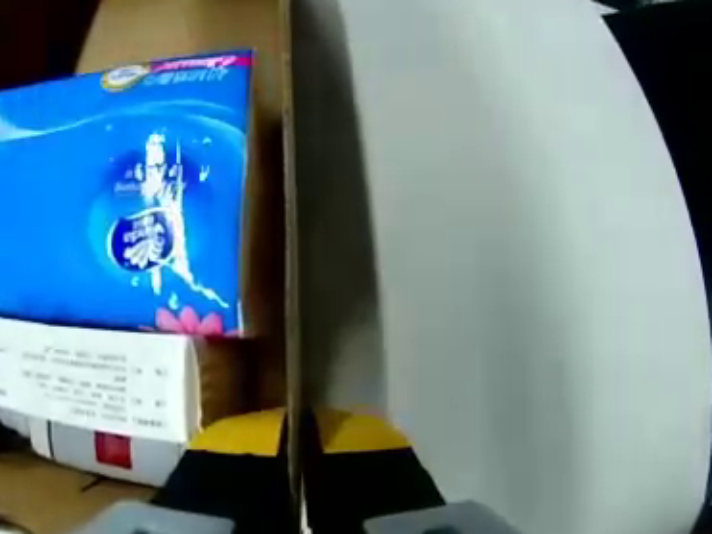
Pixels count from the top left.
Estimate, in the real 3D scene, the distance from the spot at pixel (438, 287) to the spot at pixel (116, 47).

About 215 millimetres

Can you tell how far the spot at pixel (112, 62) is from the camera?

About 174 millimetres

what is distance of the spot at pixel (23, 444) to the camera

About 126 millimetres

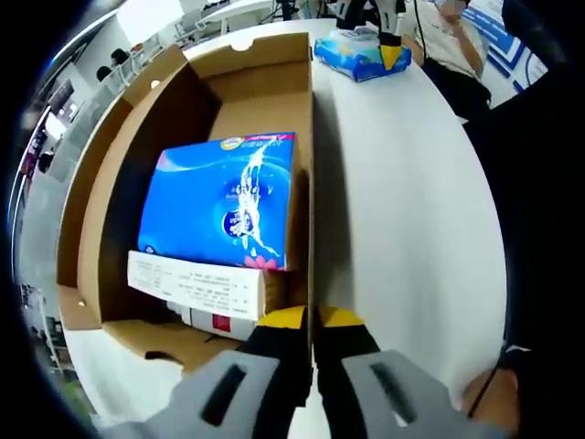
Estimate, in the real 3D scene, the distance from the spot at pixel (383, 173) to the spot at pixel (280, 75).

About 170 millimetres

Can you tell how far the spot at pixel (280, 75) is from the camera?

About 185 millimetres

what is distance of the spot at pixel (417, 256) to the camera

About 152 millimetres

